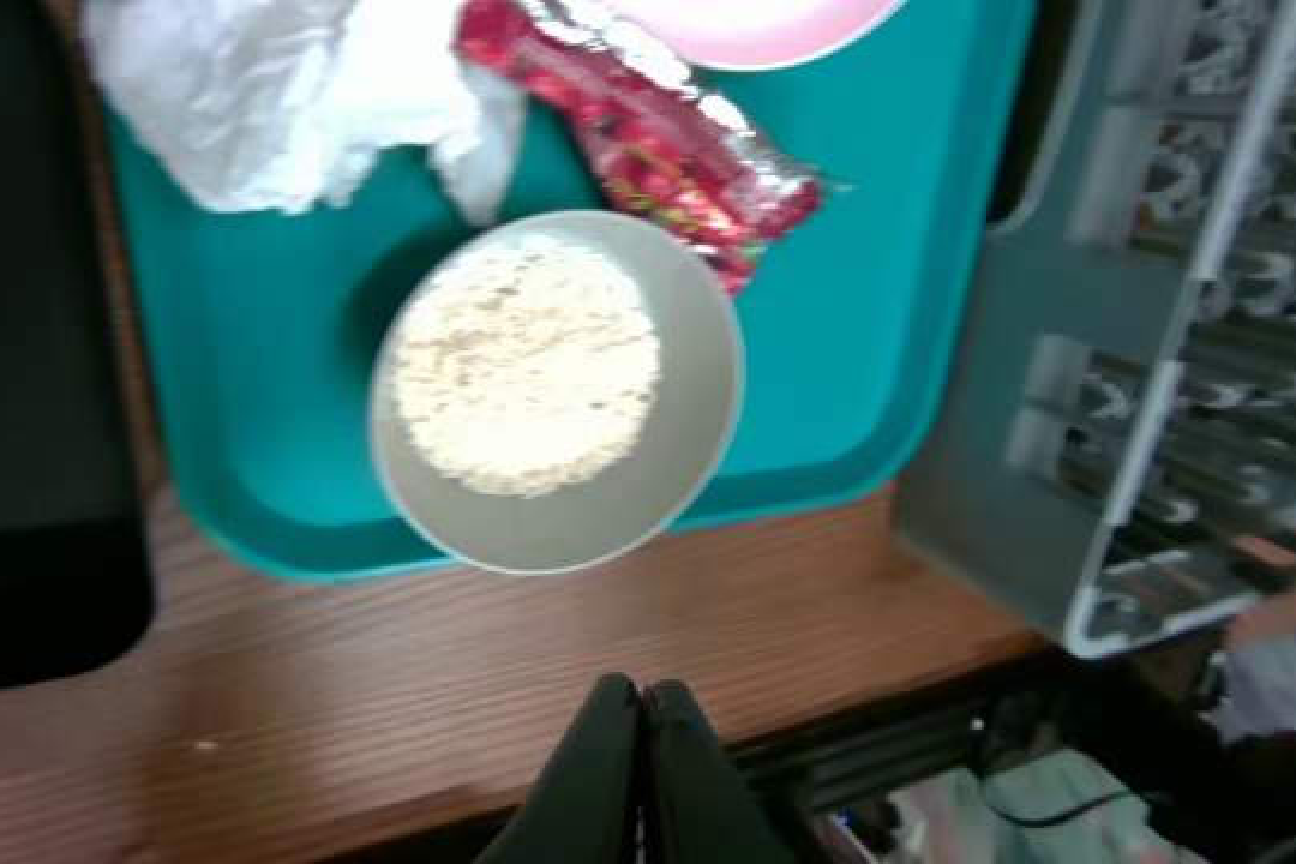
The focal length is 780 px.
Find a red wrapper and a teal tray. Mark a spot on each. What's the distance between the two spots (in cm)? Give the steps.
Red wrapper: pixel (692, 169), depth ≈ 25.2 cm
Teal tray: pixel (270, 289), depth ≈ 23.4 cm
Difference in the image plane ≈ 13.5 cm
Depth difference = 25.2 − 23.4 = 1.8 cm
Total distance = √(difference in the image plane² + depth difference²) = √(13.5² + 1.8²) = 13.6 cm
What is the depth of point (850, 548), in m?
0.39
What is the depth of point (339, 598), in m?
0.29
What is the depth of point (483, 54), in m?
0.20
